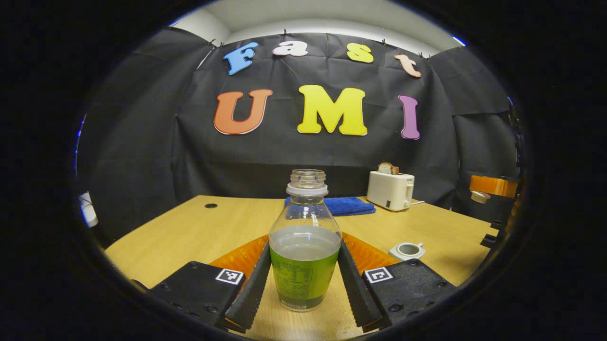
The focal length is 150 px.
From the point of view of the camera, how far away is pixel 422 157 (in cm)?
65.8

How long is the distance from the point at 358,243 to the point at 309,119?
62.1 centimetres

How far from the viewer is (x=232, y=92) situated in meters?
0.607

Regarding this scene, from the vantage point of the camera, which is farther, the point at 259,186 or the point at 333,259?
the point at 259,186

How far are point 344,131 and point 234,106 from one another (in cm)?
53.9

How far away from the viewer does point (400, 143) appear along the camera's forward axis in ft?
2.179

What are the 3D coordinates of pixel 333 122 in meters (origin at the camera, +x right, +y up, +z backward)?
(0.135, 0.261, -0.633)

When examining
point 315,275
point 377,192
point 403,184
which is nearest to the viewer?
point 315,275

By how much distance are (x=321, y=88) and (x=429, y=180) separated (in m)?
0.789

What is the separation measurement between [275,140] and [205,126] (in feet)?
1.261

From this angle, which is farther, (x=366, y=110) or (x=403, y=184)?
(x=366, y=110)

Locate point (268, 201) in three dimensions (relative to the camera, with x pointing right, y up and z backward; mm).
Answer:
(-153, -134, -635)

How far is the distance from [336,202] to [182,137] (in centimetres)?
83.0

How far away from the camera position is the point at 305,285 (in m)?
0.090

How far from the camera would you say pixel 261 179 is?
64.8 centimetres

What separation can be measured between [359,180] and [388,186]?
0.178 metres

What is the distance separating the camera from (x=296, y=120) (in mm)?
627

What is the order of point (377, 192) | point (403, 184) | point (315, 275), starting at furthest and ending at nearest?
point (377, 192)
point (403, 184)
point (315, 275)

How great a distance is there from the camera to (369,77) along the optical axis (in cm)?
62.3

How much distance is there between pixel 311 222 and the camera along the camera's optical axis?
0.096 m

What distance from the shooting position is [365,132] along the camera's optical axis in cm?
64.6

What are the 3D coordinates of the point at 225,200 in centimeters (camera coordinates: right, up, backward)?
(-34.9, -13.5, -60.3)

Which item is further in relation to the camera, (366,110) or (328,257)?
(366,110)
